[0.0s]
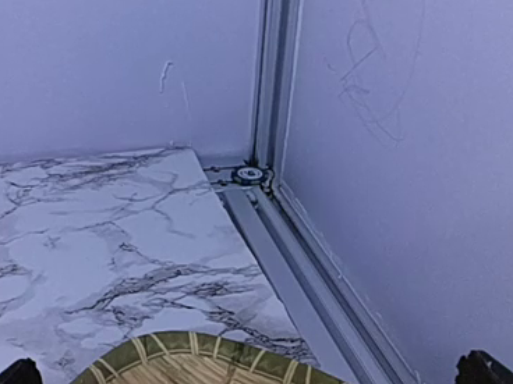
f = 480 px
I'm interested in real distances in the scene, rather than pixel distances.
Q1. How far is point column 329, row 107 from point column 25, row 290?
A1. About 28.6 centimetres, straight-line.

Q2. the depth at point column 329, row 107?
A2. Somewhere near 41.0 centimetres.

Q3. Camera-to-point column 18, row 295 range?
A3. 29.7 centimetres from the camera.

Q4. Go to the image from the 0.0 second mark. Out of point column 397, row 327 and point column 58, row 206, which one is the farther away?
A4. Point column 58, row 206 is further.

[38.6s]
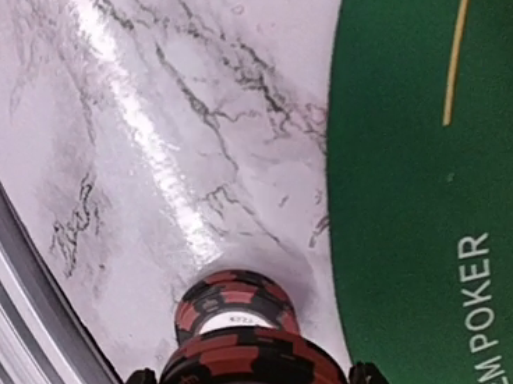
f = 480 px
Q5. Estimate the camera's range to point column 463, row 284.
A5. 15.2 centimetres from the camera.

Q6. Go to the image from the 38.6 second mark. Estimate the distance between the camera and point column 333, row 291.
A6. Approximately 16.0 centimetres.

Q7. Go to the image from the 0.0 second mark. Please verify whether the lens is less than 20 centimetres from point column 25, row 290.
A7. no

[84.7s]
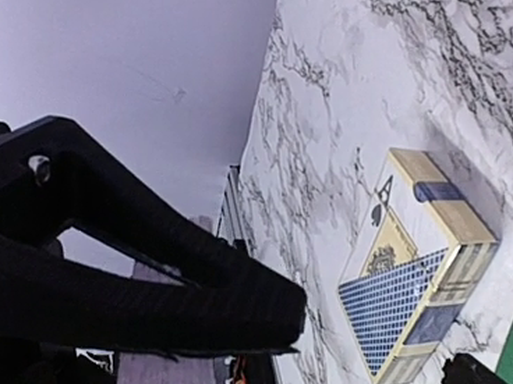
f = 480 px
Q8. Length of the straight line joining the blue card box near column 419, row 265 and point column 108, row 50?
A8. About 44.4 centimetres.

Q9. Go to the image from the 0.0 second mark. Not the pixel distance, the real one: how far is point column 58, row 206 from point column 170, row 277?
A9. That's roughly 13.7 centimetres.

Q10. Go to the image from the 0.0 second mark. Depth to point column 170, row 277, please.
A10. That's 33.3 centimetres.

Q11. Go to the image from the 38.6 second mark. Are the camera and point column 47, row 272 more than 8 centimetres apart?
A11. yes

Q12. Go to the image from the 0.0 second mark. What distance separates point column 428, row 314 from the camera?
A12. Depth: 30.9 centimetres.

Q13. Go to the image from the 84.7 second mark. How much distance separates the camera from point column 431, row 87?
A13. Close to 20.7 centimetres.

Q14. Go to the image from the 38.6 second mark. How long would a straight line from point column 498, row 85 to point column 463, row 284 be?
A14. Estimated: 6.7 centimetres.

